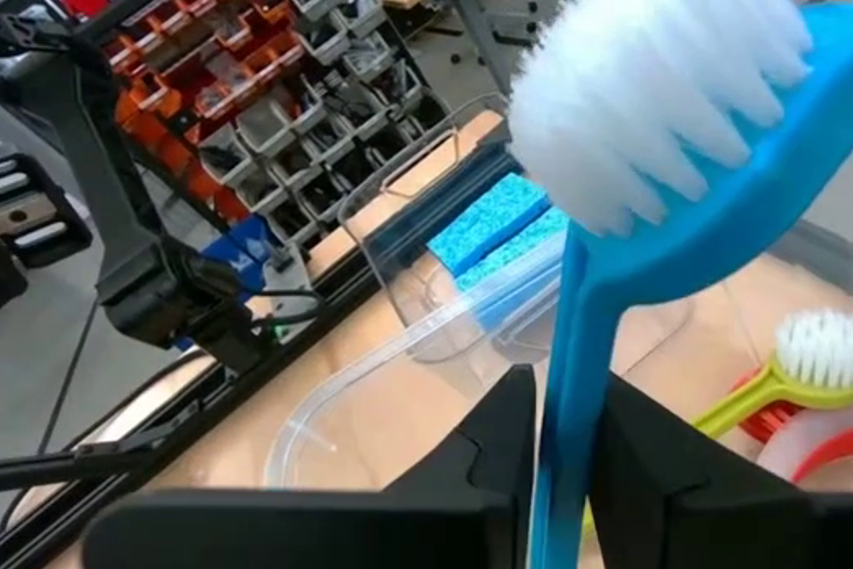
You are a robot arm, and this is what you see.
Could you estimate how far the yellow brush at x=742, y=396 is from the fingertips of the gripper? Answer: About 0.163m
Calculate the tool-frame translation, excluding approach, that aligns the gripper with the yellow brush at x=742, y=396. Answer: Right by 0.098m, down by 0.071m
